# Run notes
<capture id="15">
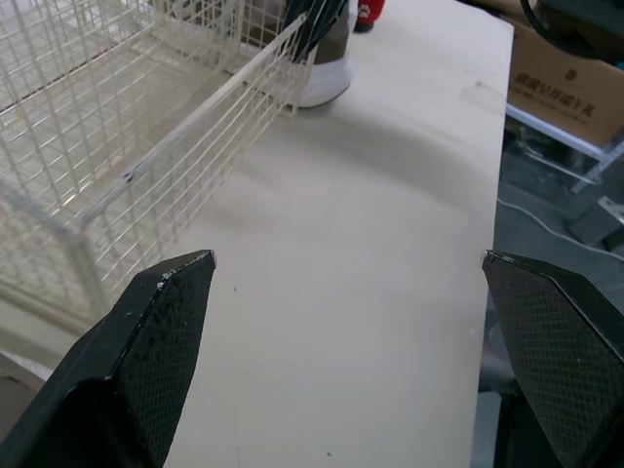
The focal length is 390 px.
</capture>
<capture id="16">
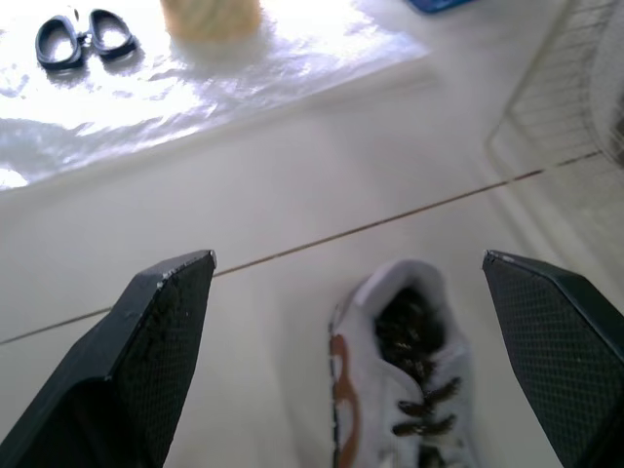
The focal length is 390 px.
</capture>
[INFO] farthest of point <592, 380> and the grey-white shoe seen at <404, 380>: The grey-white shoe seen at <404, 380>
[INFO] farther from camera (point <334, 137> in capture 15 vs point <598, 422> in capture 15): Point <334, 137> in capture 15
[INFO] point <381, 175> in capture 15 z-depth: 318 millimeters
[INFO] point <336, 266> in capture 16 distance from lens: 227 millimeters
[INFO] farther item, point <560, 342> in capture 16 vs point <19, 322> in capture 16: Point <19, 322> in capture 16
